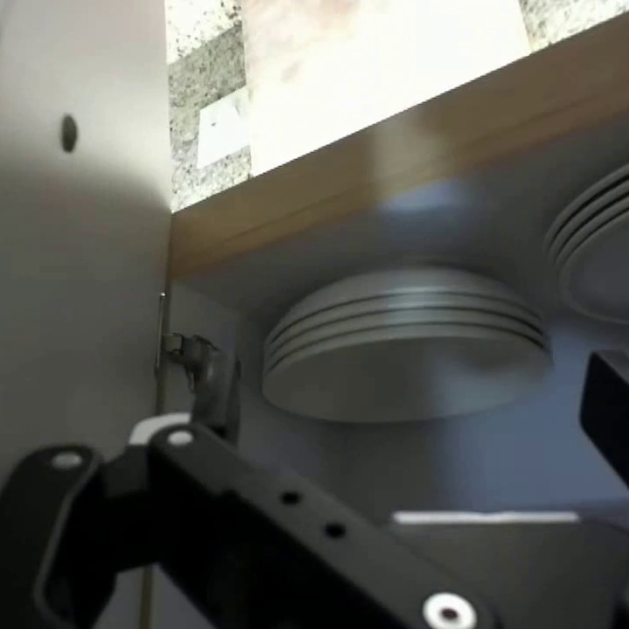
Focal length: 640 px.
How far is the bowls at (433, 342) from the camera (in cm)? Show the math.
Physical size ≈ 21.6 cm
Endpoints: (263, 356), (545, 333)
Size in pixels = √((545 - 263)² + (356 - 333)²) = 283 px
Distance from the camera = focal length × physical size / size in pixels = 640 × 21.6 / 283 = 48.8 cm
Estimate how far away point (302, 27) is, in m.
0.906
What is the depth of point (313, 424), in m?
0.623
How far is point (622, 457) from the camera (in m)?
0.144
